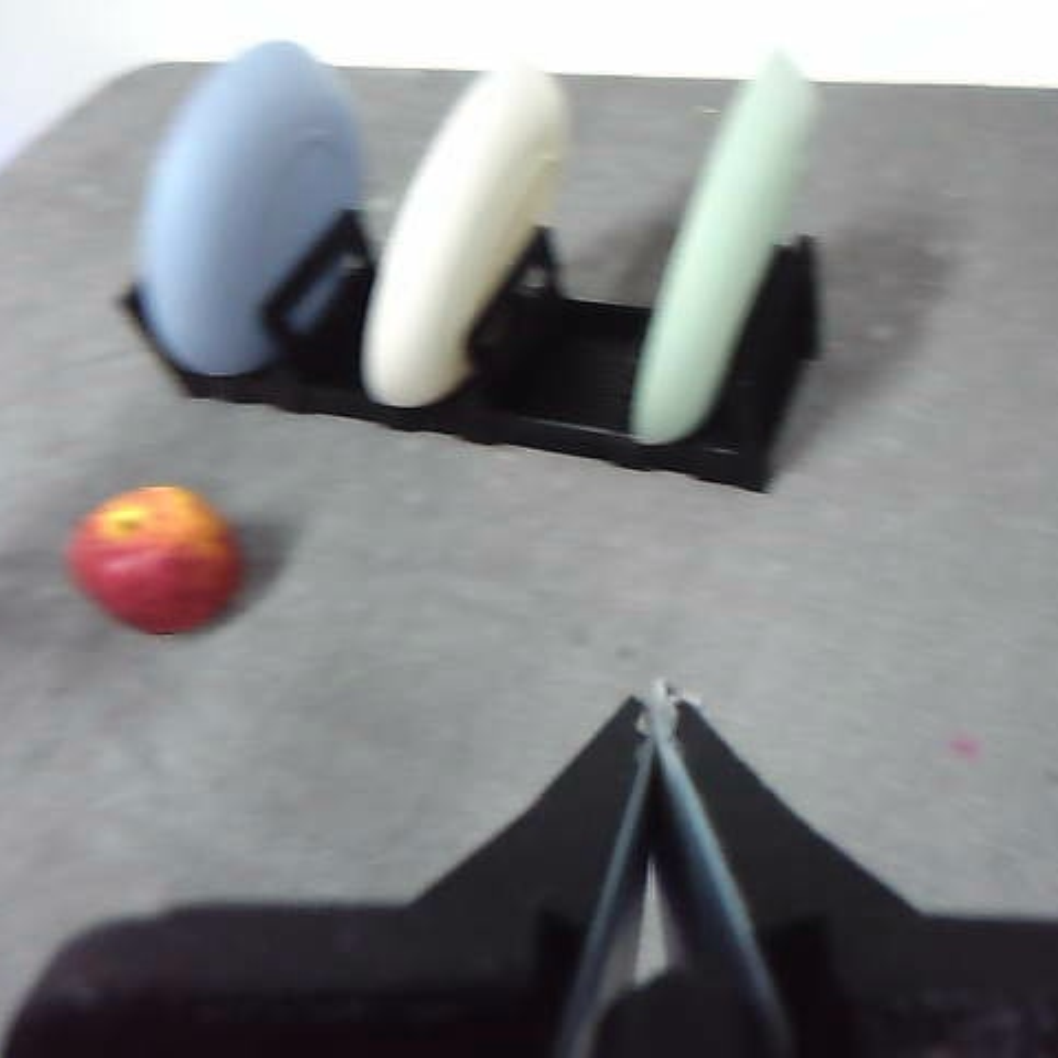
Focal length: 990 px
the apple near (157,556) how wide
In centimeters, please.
7.8
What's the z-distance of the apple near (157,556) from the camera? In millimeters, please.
485
